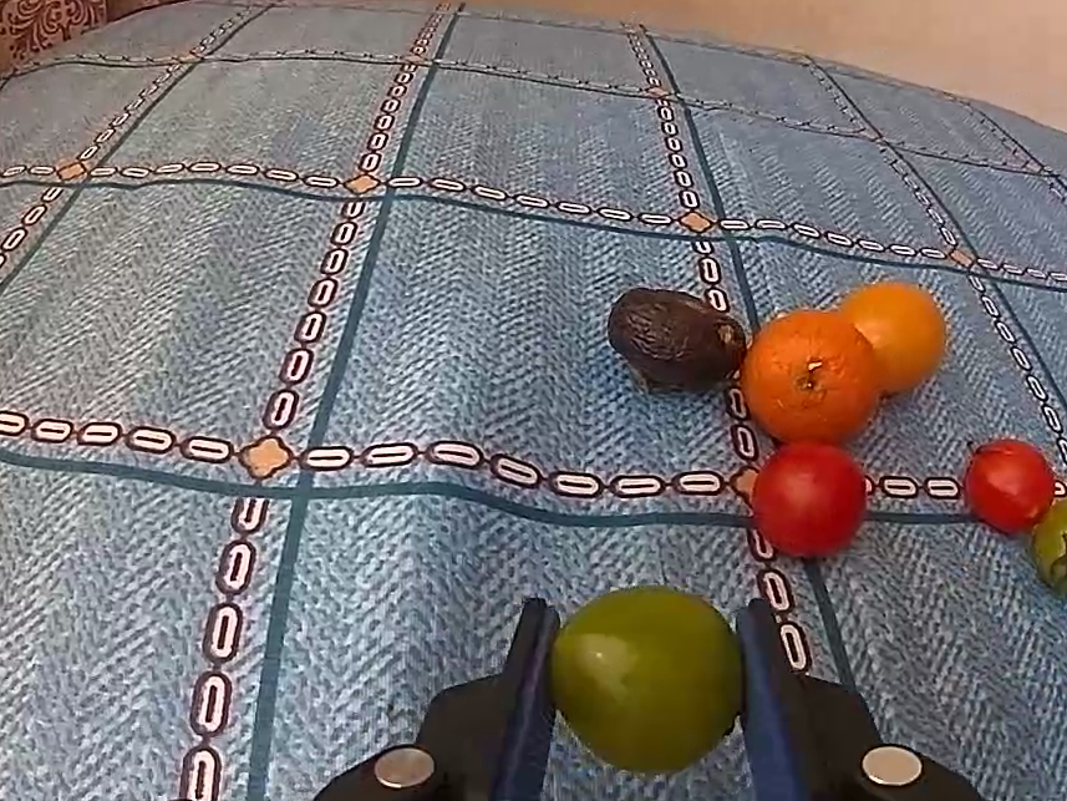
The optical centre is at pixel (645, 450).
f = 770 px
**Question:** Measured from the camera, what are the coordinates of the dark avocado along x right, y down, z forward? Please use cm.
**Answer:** (0.8, -2.5, 20.1)

